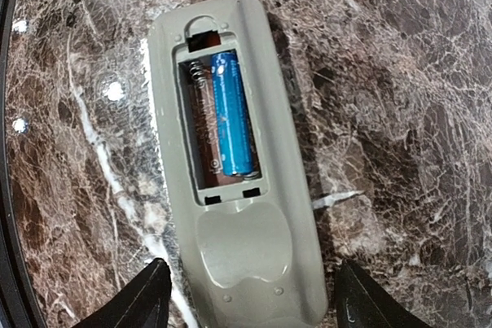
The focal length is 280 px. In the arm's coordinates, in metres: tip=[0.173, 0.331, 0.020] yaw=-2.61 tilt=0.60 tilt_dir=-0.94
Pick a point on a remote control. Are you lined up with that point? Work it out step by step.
Remote control: at (236, 206)
Going straight down, the gripper lands at: (254, 274)
Offset right in the picture ≈ -0.004 m
Offset up in the picture ≈ 0.028 m
Picture right, in the arm's axes = (cos(yaw), sin(yaw)) = (cos(-2.61), sin(-2.61)) = (-0.862, -0.507)
Picture up, in the arm's axes = (-sin(yaw), cos(yaw)) = (0.507, -0.862)
Move = offset right * picture right + offset up * picture up = -0.004 * (-0.862, -0.507) + 0.028 * (0.507, -0.862) = (0.018, -0.022) m
Goal = tip + move = (0.173, 0.331) + (0.018, -0.022) = (0.191, 0.309) m
Distance to move = sqrt(0.018^2 + (-0.022)^2) = 0.028 m
Lined up (within 0.02 m)? 0.028 >= 0.02, so no
